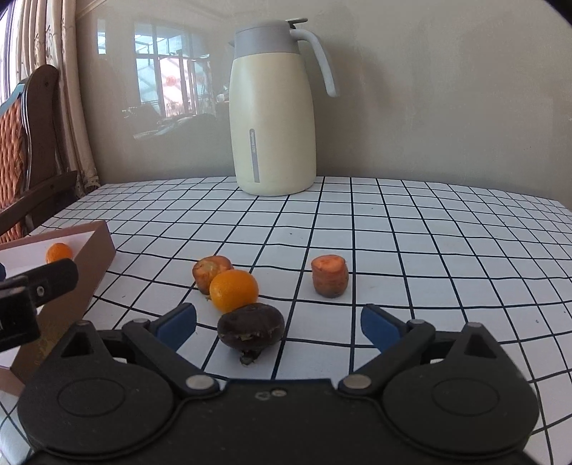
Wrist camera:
Pixel <314, 71>: more than 90 cm from the lens or not? Return JSON. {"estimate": false}
For this image, determine the depth of pixel <417, 266>. In cm, please. Return JSON. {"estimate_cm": 22.9}
Range to pixel <183, 313>? In cm, please. Return JSON. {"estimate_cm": 11.1}
So how far is pixel <183, 313> from pixel <417, 266>? In cm, please. Return JSON. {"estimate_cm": 21.0}
Pixel <334, 200> nearer to the lens than pixel <103, 243>? Return JSON. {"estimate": false}
Judging from the image, how far is pixel <334, 200> from pixel <103, 243>? In cm, please. Return JSON. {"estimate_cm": 30.7}
Give the 3D distance separating pixel <457, 171> and pixel <314, 71>. In cm, please. Return JSON. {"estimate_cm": 32.5}
